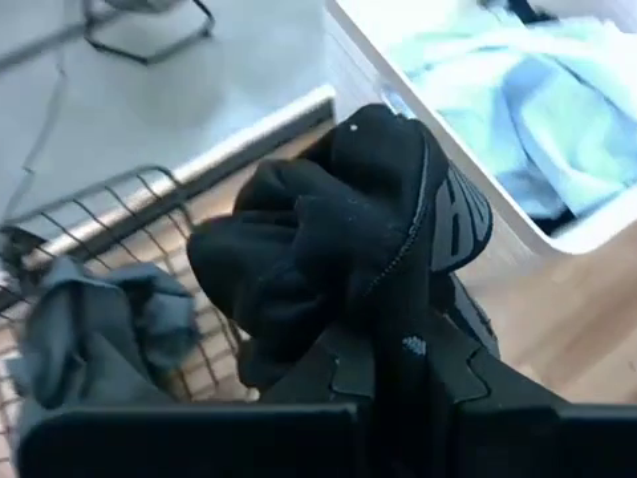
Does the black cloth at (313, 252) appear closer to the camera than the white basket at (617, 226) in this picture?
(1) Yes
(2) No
(1) Yes
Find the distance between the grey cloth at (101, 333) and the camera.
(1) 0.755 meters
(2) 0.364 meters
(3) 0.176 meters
(2) 0.364 meters
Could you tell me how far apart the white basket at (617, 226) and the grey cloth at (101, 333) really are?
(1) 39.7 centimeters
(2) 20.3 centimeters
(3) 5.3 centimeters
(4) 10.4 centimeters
(1) 39.7 centimeters
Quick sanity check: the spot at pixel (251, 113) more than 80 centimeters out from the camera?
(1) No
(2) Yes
(2) Yes
